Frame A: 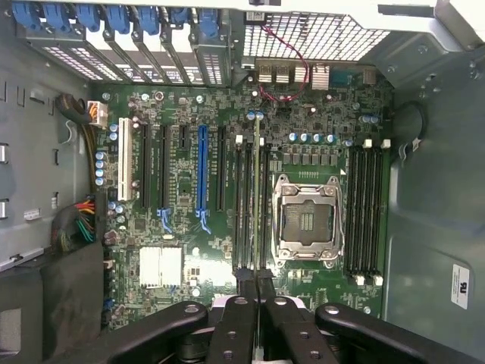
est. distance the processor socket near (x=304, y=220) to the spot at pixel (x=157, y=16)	23.6cm
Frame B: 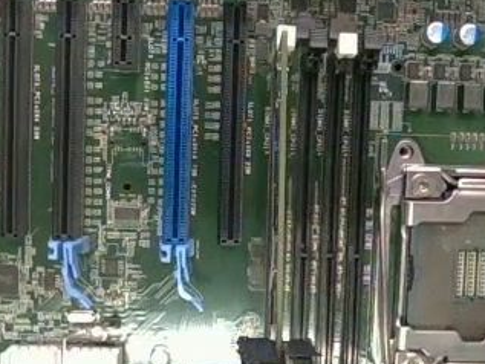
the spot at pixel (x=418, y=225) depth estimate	23.0cm
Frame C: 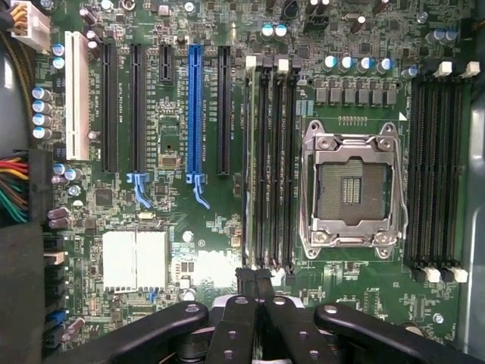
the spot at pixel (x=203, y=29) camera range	21.3cm
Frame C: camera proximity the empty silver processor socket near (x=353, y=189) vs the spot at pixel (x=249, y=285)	the spot at pixel (x=249, y=285)
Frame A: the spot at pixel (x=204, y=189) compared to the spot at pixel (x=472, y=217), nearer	the spot at pixel (x=472, y=217)
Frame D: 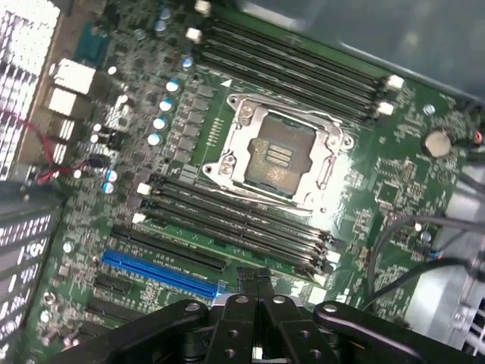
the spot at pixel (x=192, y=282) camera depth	22.6cm
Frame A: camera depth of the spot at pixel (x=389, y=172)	33.1cm
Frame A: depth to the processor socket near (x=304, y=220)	32.8cm
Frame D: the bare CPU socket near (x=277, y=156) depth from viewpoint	22.8cm
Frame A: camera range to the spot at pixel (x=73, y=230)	28.6cm
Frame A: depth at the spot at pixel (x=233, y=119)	32.3cm
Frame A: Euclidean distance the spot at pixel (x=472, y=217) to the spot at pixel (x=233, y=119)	22.7cm
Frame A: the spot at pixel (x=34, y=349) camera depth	20.8cm
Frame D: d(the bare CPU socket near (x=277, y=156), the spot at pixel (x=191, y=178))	6.8cm
